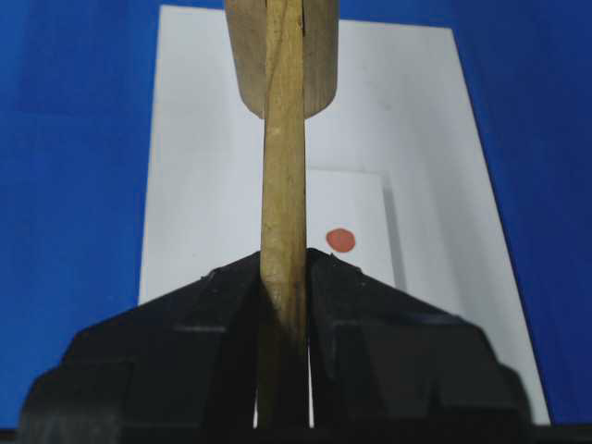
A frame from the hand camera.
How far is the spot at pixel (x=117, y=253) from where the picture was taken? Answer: 34.4 cm.
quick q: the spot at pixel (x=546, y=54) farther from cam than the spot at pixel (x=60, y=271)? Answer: Yes.
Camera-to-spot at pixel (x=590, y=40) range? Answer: 47.8 cm.
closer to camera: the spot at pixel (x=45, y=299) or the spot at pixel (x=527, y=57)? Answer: The spot at pixel (x=45, y=299).
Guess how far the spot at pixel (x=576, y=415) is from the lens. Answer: 32.8 cm.
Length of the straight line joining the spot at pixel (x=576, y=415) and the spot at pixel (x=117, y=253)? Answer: 27.0 cm.
